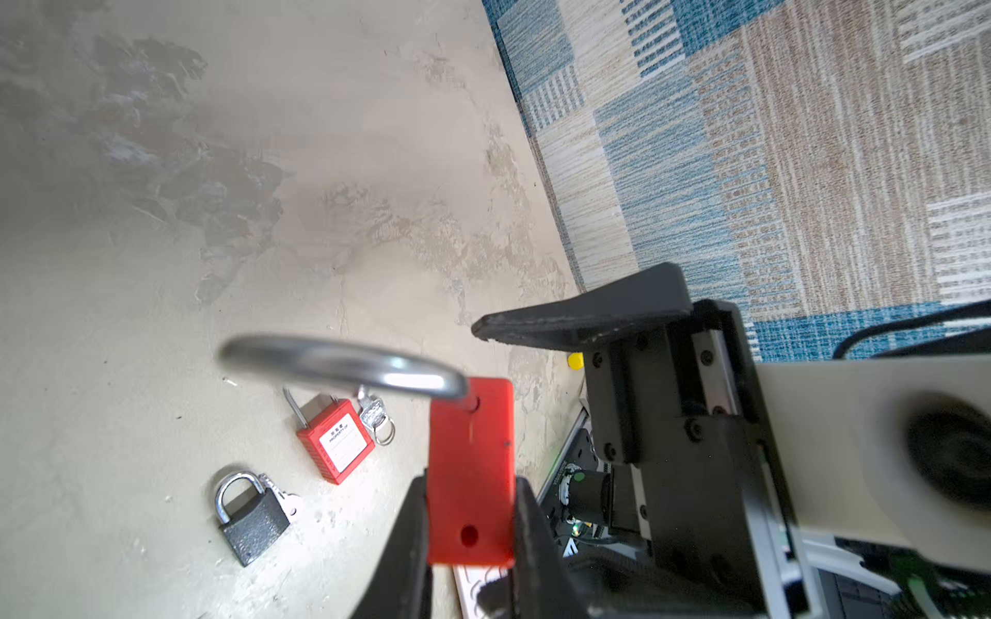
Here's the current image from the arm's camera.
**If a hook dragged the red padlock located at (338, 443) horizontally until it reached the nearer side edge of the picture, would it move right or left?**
Left.

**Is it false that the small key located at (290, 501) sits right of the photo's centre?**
Yes.

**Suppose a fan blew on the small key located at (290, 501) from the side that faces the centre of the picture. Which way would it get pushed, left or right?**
Left.

